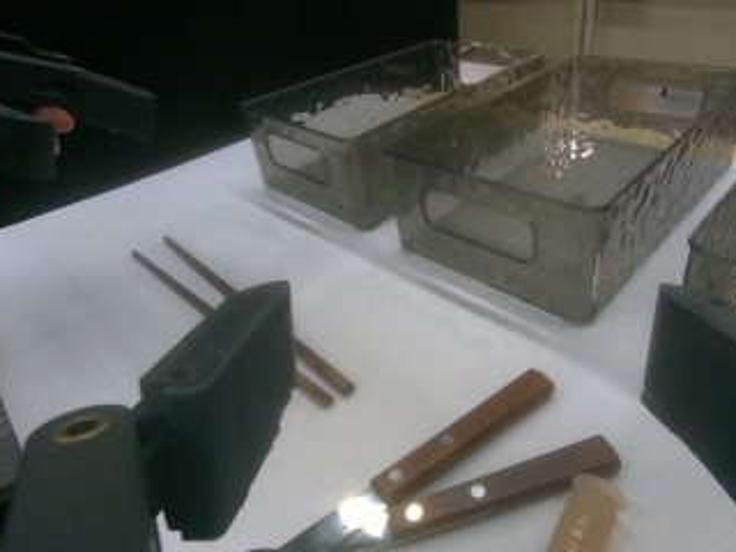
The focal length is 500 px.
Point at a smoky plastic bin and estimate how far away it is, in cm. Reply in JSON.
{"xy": [553, 178], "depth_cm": 43.0}
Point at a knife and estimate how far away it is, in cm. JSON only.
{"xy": [426, 514], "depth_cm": 19.5}
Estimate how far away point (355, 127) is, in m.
0.535
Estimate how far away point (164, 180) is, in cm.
51.1
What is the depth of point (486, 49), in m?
0.529
